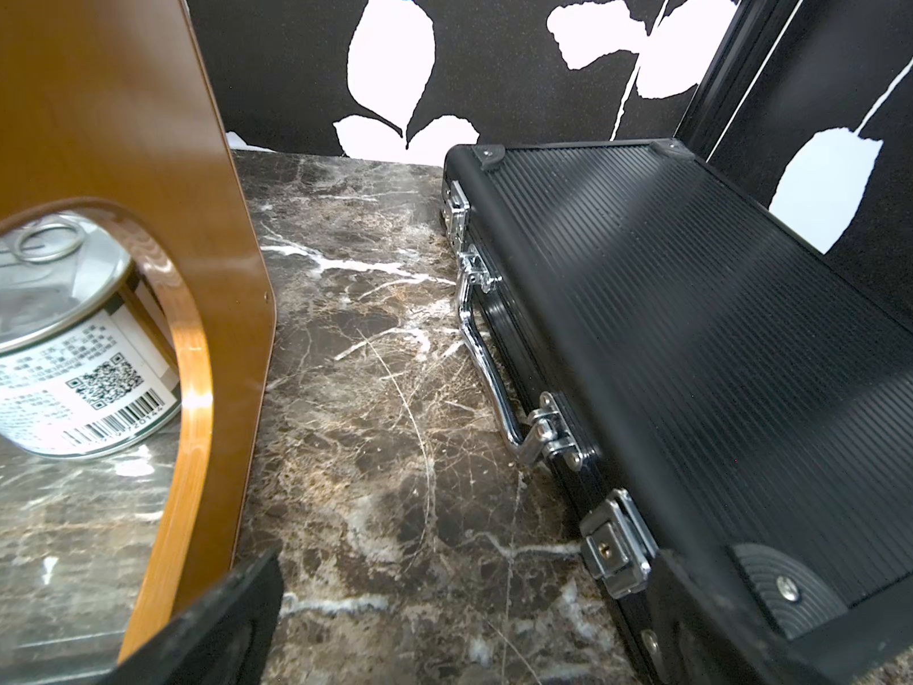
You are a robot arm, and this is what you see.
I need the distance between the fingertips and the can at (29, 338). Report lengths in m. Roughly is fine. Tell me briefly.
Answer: Something like 0.14 metres.
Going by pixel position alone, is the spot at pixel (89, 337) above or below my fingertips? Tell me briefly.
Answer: In the image, the spot at pixel (89, 337) is above the fingertips.
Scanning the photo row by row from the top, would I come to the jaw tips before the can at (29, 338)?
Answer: No.
